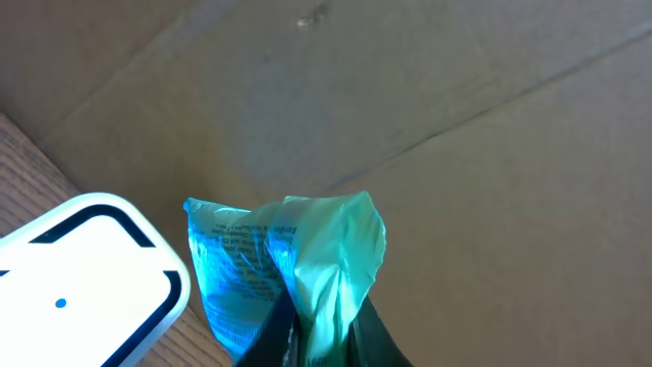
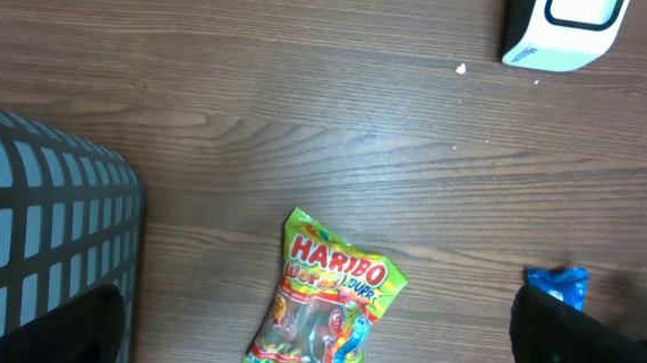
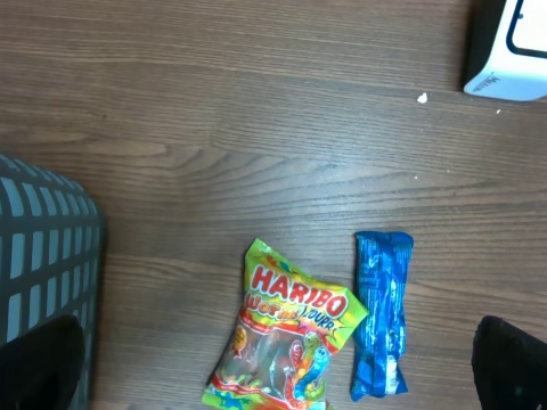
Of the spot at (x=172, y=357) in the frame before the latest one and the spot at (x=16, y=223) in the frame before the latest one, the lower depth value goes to the spot at (x=16, y=223) in the frame before the latest one.
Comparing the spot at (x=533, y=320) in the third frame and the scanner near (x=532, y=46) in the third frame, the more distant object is the spot at (x=533, y=320) in the third frame.
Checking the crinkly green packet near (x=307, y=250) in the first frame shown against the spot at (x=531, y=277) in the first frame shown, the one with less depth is the crinkly green packet near (x=307, y=250) in the first frame shown.
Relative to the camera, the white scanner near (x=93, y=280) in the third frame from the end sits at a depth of 0.166 m.
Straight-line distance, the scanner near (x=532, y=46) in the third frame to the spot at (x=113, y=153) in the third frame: 0.435 m.
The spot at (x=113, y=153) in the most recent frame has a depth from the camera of 0.402 m.
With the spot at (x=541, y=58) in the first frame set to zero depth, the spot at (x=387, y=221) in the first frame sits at 0.061 m.
